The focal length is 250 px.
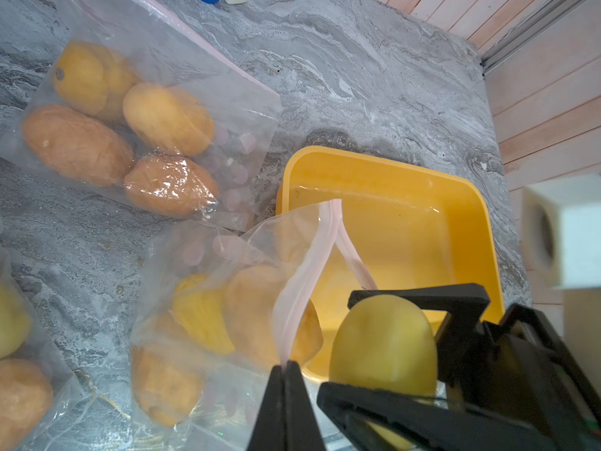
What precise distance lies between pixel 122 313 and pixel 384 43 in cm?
60.0

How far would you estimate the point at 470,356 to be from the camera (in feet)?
0.493

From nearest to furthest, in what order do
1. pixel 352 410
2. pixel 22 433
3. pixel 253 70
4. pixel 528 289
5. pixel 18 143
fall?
pixel 352 410 < pixel 22 433 < pixel 18 143 < pixel 253 70 < pixel 528 289

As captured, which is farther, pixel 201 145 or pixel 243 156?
pixel 243 156

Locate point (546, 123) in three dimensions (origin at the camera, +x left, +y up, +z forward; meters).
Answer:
(-0.534, 0.207, 0.590)

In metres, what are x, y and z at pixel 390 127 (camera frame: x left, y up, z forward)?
(-0.160, 0.164, 0.467)

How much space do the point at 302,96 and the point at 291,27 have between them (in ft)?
0.383

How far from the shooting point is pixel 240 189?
1.052ft

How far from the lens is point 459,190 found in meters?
0.418

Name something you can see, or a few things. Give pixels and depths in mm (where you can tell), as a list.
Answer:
- yellow tray (399, 218): 427 mm
- clear zipper bag (305, 269)

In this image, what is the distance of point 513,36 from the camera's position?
62.8 centimetres

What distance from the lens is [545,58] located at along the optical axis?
0.594 metres

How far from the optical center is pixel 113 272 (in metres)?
0.249

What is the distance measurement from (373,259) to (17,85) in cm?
46.6

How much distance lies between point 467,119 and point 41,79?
0.717 metres

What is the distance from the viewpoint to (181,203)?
0.251 metres

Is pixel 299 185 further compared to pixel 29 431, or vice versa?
pixel 299 185

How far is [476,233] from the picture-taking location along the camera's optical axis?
1.381 ft
